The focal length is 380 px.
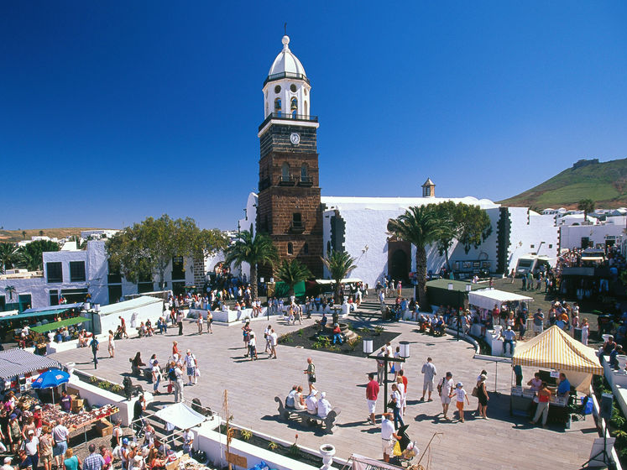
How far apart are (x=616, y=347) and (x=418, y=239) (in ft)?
36.2

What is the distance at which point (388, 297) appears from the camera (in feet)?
91.4

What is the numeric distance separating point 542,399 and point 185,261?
32.6m

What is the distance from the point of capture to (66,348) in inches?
782

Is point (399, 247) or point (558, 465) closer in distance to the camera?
point (558, 465)

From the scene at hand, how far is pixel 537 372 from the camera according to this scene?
1194 centimetres

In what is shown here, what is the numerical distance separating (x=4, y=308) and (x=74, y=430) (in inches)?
1167

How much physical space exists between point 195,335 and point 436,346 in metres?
13.0

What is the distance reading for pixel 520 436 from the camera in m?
9.31

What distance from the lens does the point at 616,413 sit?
9.69m

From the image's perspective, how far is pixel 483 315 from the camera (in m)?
18.6

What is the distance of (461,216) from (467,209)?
3.40ft

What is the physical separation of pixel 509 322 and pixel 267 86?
84.7 feet

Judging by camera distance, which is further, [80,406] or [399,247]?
[399,247]

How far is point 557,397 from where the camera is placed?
32.0ft

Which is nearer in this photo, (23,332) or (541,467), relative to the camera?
(541,467)

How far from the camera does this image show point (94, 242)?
34937 millimetres

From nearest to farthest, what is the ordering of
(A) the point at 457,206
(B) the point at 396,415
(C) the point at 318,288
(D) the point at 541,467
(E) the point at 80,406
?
(D) the point at 541,467 → (B) the point at 396,415 → (E) the point at 80,406 → (C) the point at 318,288 → (A) the point at 457,206

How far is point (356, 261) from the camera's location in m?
32.1

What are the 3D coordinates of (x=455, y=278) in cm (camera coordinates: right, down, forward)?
(1295, 393, 3426)

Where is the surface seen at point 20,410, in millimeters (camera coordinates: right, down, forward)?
(-9813, 5891, 12911)

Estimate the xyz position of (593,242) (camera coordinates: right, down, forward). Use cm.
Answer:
(3601, 90, 4786)

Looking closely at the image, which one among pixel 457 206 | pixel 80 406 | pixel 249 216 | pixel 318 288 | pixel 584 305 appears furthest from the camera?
pixel 249 216
